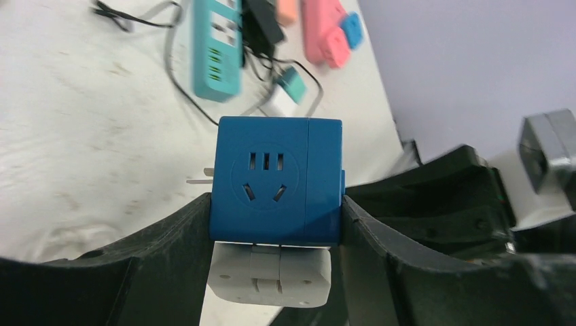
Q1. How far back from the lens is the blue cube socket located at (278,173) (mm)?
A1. 137 millimetres

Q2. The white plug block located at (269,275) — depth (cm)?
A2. 13.6 centimetres

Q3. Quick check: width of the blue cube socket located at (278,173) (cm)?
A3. 6.0 centimetres

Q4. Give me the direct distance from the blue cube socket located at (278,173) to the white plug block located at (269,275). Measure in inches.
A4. 1.9 inches

